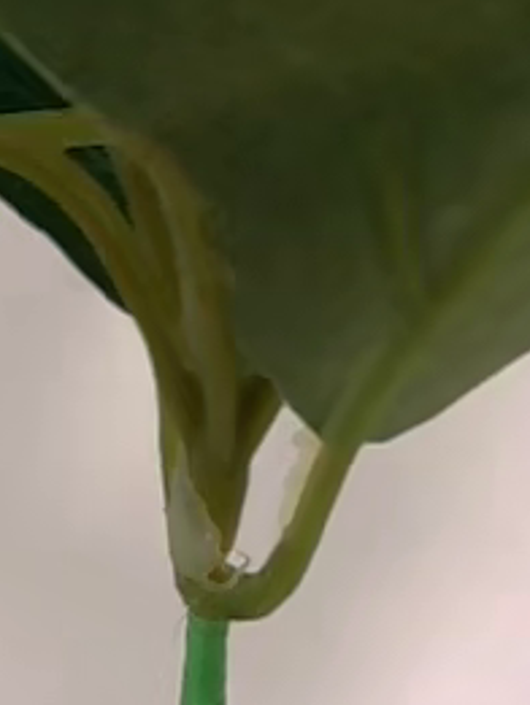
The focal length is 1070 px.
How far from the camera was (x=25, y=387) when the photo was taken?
0.693ft

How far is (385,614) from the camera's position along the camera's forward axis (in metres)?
0.205

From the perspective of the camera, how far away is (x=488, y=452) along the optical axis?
19.5cm

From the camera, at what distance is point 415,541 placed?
0.201 m

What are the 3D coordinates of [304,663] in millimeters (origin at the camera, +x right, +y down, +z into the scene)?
(7, 60, 211)

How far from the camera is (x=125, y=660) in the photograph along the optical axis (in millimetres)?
219

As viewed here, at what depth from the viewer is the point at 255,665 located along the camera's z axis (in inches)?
8.40

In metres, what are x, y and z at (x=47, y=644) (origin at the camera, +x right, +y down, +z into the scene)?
(-0.046, 0.061, 0.223)

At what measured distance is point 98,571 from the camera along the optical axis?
217 millimetres

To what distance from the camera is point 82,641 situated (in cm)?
22.1

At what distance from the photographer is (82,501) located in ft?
0.702

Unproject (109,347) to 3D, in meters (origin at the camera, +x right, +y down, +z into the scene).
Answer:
(-0.030, -0.001, 0.206)
